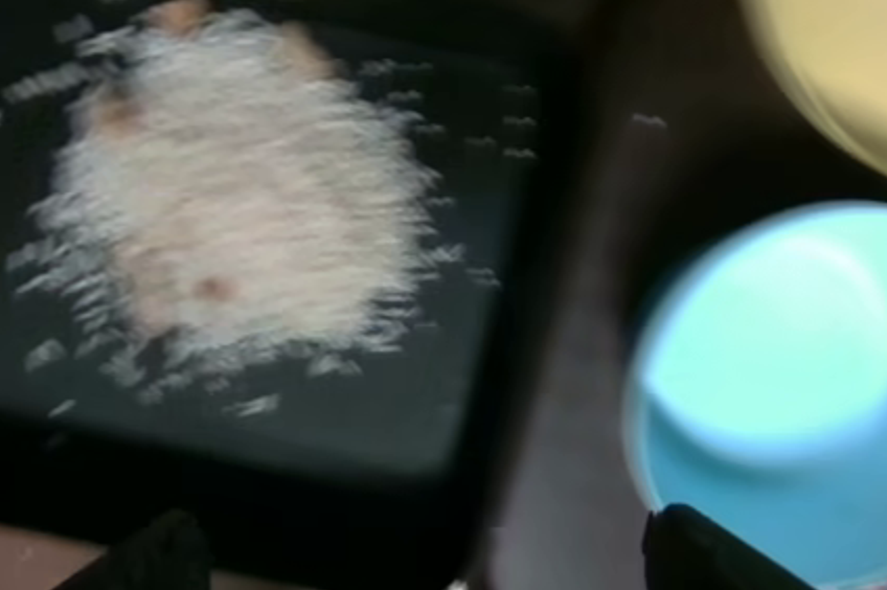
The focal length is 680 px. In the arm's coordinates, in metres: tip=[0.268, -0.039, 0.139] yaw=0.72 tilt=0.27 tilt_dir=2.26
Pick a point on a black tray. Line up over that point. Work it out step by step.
Black tray: pixel (329, 488)
Spot straight below the gripper: (414, 320)
Gap right in the picture ≈ -0.030 m
Gap up in the picture ≈ -0.065 m
Picture right, in the arm's axes = (cos(yaw), sin(yaw)) = (cos(0.72), sin(0.72)) = (0.752, 0.659)
Picture up, in the arm's axes = (-sin(yaw), cos(yaw)) = (-0.659, 0.752)
Move = gap right × picture right + gap up × picture up = -0.030 × (0.752, 0.659) + (-0.065) × (-0.659, 0.752) = (0.020, -0.069) m
New position = tip + move = (0.268, -0.039) + (0.020, -0.069) = (0.288, -0.108) m
Length of the move = √(0.020² + (-0.069)²) = 0.072 m
Lined up to begin with (within 0.02 m)? 0.072 ≥ 0.02, so no
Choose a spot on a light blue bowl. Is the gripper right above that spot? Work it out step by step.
Light blue bowl: pixel (842, 383)
Spot straight below the gripper: (414, 320)
Gap right in the picture ≈ 0.154 m
Gap up in the picture ≈ -0.021 m
Picture right, in the arm's axes = (cos(yaw), sin(yaw)) = (cos(0.72), sin(0.72)) = (0.752, 0.659)
Picture up, in the arm's axes = (-sin(yaw), cos(yaw)) = (-0.659, 0.752)
Move = gap right × picture right + gap up × picture up = 0.154 × (0.752, 0.659) + (-0.021) × (-0.659, 0.752) = (0.130, 0.086) m
New position = tip + move = (0.268, -0.039) + (0.130, 0.086) = (0.398, 0.047) m
Length of the move = √(0.130² + 0.086²) = 0.156 m
Lined up (within 0.02 m)? 0.156 ≥ 0.02, so no
